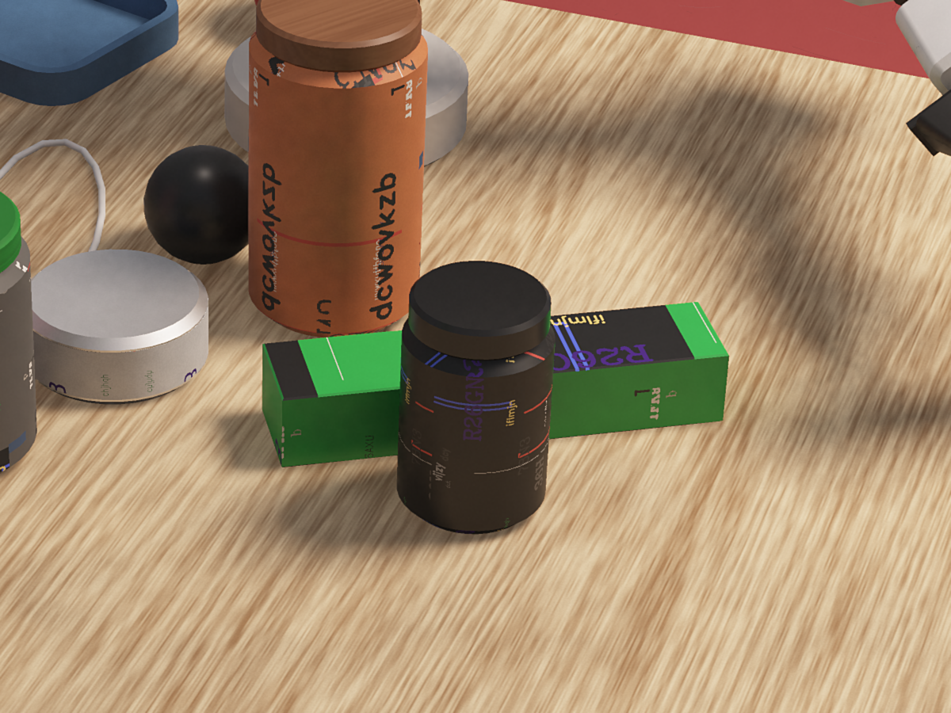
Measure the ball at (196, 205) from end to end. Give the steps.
True size ≈ 5.6 cm
Edge pixels: (196, 145), (196, 263)
Size in pixels = 263 − 145 = 118 px
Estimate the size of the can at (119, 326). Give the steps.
True size ≈ 7.8 cm
Edge pixels: (33, 326), (208, 326)
Size in pixels = 208 − 33 = 175 px
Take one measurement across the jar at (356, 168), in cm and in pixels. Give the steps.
True size ≈ 7.9 cm
Edge pixels: (249, 168), (423, 168)
Size in pixels = 423 − 249 = 174 px
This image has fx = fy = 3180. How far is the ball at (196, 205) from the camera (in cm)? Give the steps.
Distance from the camera = focal length × true size ÷ size in pixels = 3180 × 5.6 ÷ 118 = 150.9 cm
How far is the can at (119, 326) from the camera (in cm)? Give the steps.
Distance from the camera = focal length × true size ÷ size in pixels = 3180 × 7.8 ÷ 175 = 141.7 cm
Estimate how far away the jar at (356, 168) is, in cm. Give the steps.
Distance from the camera = focal length × true size ÷ size in pixels = 3180 × 7.9 ÷ 174 = 144.4 cm
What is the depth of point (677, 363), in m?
1.403
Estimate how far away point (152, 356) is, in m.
1.406
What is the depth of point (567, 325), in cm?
142.2
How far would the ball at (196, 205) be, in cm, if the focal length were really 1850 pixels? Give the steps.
Distance from the camera = focal length × true size ÷ size in pixels = 1850 × 5.6 ÷ 118 = 87.8 cm
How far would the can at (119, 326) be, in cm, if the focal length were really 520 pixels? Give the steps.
Distance from the camera = focal length × true size ÷ size in pixels = 520 × 7.8 ÷ 175 = 23.2 cm
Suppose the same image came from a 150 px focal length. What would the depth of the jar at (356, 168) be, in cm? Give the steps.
Distance from the camera = focal length × true size ÷ size in pixels = 150 × 7.9 ÷ 174 = 6.8 cm
